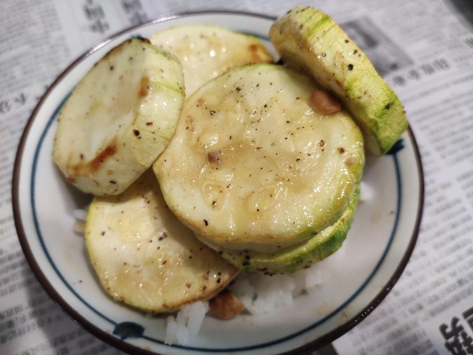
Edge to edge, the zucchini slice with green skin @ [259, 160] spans 5.6 cm.
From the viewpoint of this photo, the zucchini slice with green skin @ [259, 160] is 12.5 cm away.
